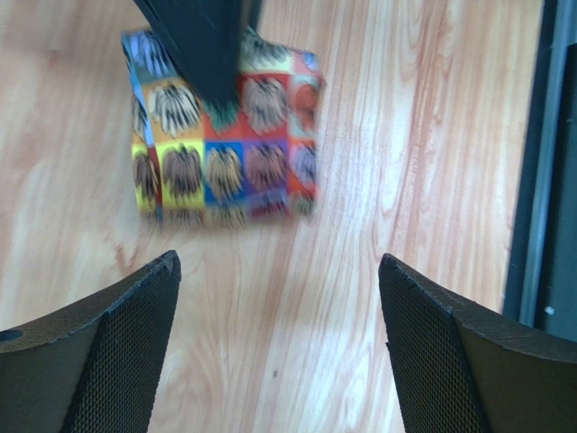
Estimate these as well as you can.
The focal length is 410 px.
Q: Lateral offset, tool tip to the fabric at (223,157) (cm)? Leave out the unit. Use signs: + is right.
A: -2.2
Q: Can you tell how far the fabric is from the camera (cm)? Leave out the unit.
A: 16.0
